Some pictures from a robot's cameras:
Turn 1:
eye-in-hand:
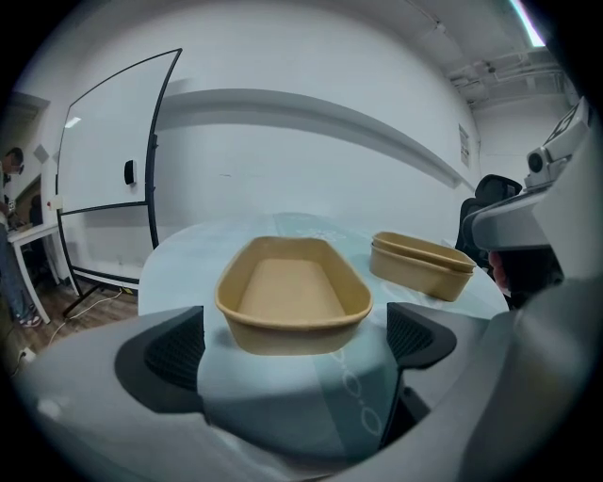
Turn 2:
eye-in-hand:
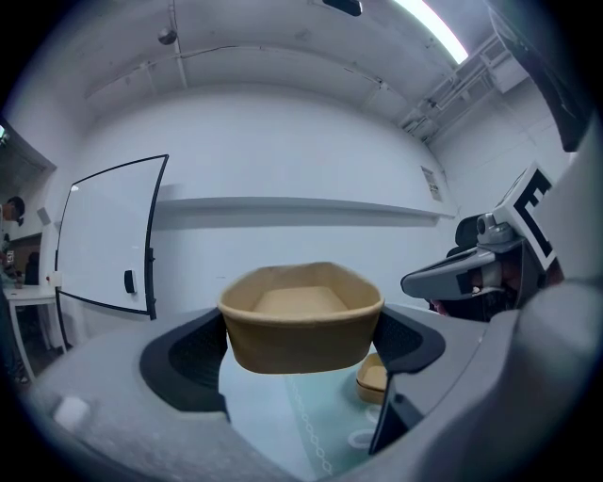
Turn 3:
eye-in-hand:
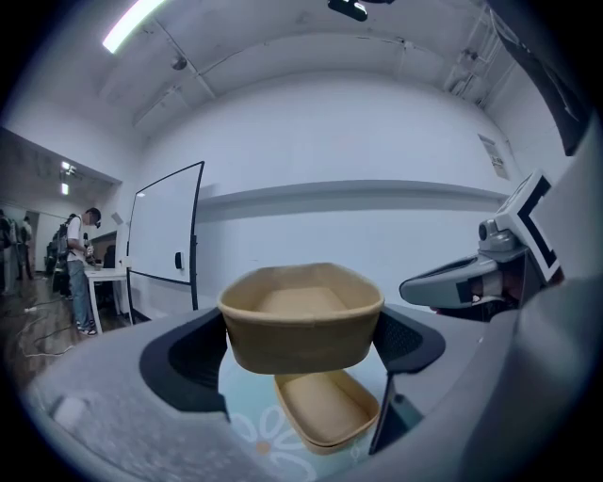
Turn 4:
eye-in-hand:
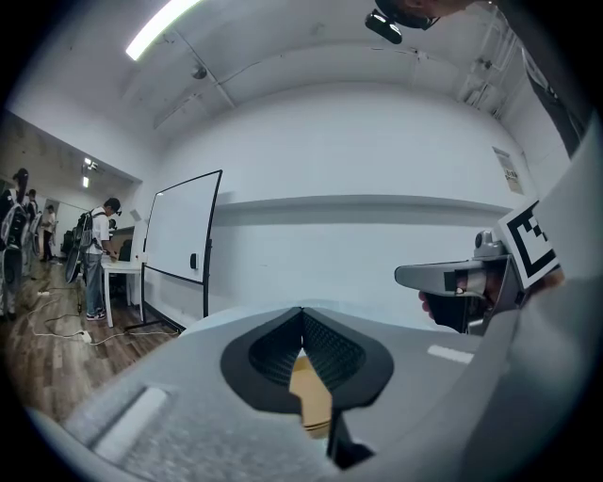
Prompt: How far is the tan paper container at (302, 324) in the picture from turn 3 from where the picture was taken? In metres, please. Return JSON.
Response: {"result_m": 0.055}

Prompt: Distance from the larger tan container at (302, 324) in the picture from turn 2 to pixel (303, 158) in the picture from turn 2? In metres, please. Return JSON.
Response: {"result_m": 1.198}

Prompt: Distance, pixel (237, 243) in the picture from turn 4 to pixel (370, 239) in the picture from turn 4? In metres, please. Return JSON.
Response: {"result_m": 1.114}

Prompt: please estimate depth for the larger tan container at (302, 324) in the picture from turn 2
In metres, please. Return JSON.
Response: {"result_m": 0.053}

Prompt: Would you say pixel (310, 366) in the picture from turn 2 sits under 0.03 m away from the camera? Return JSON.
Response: {"result": false}

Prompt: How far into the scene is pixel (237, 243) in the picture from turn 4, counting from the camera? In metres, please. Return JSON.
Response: {"result_m": 1.231}

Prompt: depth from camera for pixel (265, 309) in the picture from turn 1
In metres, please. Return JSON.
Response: {"result_m": 0.137}

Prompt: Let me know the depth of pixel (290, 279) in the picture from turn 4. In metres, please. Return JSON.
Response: {"result_m": 1.066}

